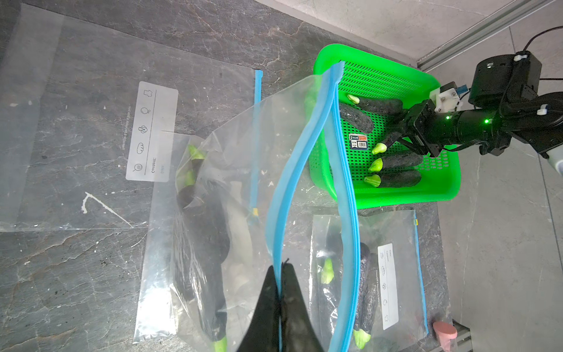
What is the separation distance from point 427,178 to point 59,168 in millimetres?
682

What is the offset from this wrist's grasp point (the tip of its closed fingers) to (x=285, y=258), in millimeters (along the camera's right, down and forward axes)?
(8, 98, 250)

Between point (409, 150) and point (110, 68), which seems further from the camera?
point (409, 150)

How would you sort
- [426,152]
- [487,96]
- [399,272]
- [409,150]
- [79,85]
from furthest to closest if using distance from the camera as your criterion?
[409,150], [399,272], [426,152], [487,96], [79,85]

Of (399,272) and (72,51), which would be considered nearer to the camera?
(72,51)

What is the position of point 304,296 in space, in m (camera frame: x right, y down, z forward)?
(0.042, 0.212, 0.348)

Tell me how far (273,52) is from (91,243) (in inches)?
16.35

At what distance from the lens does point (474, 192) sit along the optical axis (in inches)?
21.39

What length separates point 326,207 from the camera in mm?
397

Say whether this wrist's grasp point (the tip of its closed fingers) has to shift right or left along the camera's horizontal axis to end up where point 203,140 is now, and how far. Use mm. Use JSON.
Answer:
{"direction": "left", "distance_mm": 127}

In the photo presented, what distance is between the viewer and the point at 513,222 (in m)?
0.47

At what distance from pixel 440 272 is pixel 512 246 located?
0.542 feet

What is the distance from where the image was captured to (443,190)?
43.4cm

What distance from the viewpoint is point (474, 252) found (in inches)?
21.14

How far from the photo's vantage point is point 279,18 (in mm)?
424

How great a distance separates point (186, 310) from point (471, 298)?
0.72m

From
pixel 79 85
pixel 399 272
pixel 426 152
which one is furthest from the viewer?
pixel 399 272

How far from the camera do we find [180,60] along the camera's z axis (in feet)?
1.07

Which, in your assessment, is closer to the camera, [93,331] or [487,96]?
[93,331]

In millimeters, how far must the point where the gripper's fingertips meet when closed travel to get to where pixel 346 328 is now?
39

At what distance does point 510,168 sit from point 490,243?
18.7cm

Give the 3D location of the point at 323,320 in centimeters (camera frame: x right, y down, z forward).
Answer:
(7.3, 24.3, 33.6)

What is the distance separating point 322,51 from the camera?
32.9 centimetres

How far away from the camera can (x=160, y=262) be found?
27.4 centimetres

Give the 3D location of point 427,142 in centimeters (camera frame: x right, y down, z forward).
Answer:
(29.7, -4.9, 39.6)

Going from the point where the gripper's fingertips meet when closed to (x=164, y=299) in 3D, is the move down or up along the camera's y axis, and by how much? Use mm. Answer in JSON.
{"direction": "down", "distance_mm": 118}
